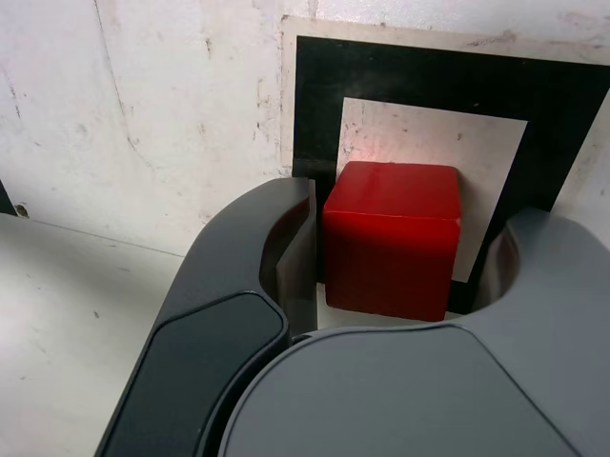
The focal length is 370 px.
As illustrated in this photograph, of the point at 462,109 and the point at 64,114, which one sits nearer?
the point at 462,109

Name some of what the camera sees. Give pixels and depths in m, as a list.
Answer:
- small solid red cube (391, 249): 0.112 m

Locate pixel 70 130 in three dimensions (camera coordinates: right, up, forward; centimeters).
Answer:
(-11.0, 4.7, 17.5)

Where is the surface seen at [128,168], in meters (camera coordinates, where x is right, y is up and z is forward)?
(-0.083, 0.029, 0.177)

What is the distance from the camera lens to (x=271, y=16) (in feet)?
0.411

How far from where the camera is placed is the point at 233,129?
5.96 inches

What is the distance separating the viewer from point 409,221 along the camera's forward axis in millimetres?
109

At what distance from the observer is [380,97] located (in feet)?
0.424

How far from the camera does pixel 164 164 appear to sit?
0.558ft

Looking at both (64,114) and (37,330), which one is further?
(37,330)

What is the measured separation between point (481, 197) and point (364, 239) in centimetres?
5.6

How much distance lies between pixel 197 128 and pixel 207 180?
0.024m

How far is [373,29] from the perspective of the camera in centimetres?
11.9

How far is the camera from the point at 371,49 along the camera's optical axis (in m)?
0.122

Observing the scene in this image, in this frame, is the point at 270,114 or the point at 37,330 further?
the point at 37,330

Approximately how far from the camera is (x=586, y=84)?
11.1cm

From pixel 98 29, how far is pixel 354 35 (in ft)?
0.330
